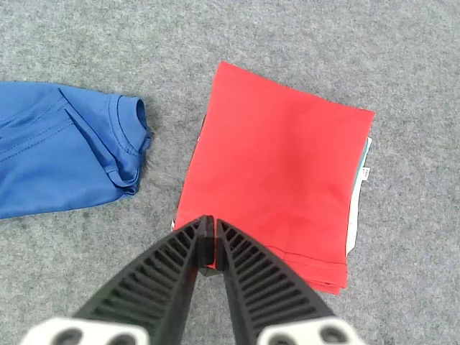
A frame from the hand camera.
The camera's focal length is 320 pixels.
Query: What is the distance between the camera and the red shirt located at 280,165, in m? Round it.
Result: 0.28 m
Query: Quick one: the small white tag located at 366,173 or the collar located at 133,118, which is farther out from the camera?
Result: the small white tag
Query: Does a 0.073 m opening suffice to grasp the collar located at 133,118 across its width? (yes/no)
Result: yes
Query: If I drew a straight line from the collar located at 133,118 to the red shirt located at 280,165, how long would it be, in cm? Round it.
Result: 14 cm
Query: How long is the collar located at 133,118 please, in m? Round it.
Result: 0.05 m
